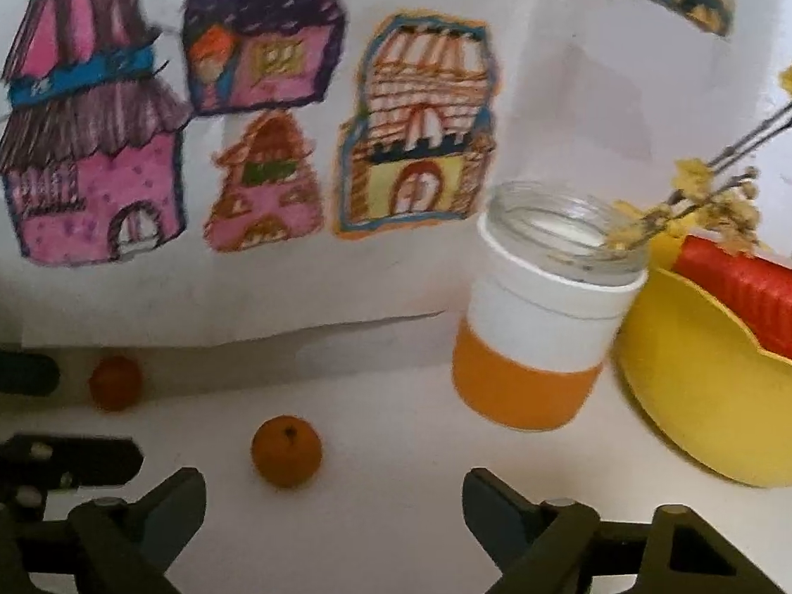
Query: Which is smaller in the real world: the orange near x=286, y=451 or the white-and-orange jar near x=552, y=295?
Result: the orange
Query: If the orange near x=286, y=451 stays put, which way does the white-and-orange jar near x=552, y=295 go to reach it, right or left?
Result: left
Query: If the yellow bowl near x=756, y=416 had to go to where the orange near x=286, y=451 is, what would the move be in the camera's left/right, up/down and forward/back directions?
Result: 214 mm left, 9 mm down, 22 mm forward
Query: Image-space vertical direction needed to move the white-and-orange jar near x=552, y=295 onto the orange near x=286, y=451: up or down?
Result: down
